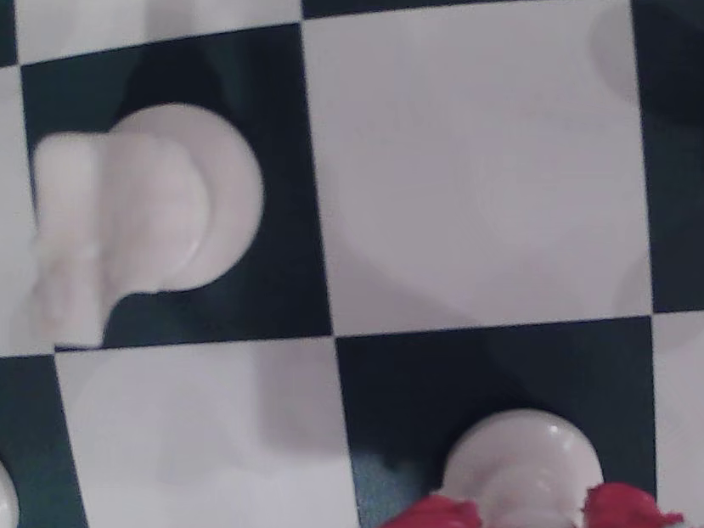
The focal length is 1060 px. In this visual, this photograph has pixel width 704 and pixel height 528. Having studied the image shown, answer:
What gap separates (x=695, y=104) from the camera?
112 millimetres

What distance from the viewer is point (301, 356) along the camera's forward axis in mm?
124

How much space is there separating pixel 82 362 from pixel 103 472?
0.049 feet

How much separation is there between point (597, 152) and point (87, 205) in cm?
5.8

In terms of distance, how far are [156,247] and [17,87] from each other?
0.118 ft

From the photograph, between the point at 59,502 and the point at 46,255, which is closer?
the point at 46,255

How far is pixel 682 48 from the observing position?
0.11 metres

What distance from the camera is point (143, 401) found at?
12.8 centimetres

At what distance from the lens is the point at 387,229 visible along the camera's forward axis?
0.394 feet

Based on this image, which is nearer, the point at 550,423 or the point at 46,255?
the point at 46,255

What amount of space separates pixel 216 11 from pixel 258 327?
0.124 ft

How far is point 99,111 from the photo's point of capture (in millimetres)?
122

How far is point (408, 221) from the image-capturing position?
4.70 inches

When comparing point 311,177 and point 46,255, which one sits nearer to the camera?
point 46,255

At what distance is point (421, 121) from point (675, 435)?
0.05 metres

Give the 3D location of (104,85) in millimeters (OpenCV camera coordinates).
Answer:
(-30, -22, 121)

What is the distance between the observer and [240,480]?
0.13 meters

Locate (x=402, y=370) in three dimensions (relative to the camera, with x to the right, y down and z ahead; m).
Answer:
(0.006, 0.012, 0.123)

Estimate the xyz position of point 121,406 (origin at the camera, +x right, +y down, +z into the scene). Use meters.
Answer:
(-0.030, 0.018, 0.129)

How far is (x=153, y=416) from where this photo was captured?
5.06 inches

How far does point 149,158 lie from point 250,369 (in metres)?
0.03
